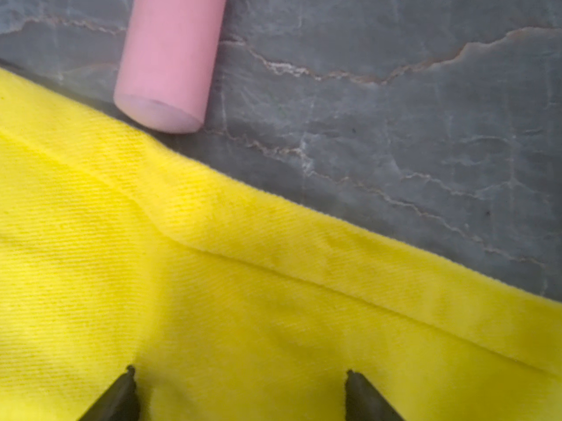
**Question:** what depth is the pink handle at (170, 49) at
Tell me briefly.
**Answer:** Maybe 8 cm.

**Question:** Less than 20 cm between the lens and pixel (464, 415)? (Y/N)
**Answer:** Y

**Question:** Pixel (423, 413) — depth? Answer in a sentence.
**Answer:** I'd estimate 10 cm.

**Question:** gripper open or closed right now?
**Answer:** The gripper is open, with a wide gap between its two tips.

**Question:** which is deeper pixel (348, 137) or pixel (159, 342)
Tell me briefly.
**Answer:** Pixel (348, 137), by depth.

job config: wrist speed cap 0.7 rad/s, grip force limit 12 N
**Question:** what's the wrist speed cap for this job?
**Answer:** 0.7 rad/s

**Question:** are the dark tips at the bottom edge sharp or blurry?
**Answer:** somewhat blurry

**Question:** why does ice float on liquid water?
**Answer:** Ice is less dense than liquid water because water expands as it freezes.

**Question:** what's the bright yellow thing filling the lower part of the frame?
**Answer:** yellow fabric with a hemmed edge

